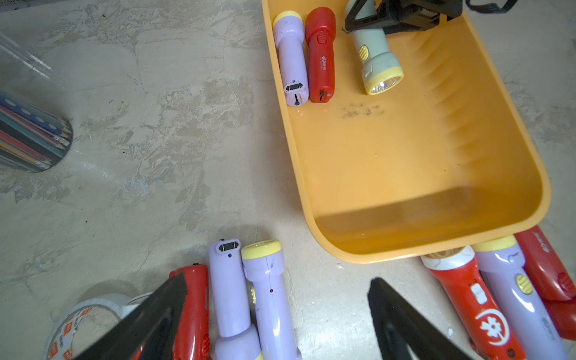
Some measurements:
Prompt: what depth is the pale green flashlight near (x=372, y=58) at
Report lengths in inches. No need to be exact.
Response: 10in.

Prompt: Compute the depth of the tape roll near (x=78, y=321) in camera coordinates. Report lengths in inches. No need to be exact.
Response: 9in.

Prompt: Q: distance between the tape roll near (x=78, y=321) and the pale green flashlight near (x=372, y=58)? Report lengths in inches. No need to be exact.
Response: 18in.

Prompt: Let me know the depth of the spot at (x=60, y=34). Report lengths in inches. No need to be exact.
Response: 13in.

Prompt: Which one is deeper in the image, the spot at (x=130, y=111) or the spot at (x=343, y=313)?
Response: The spot at (x=130, y=111).

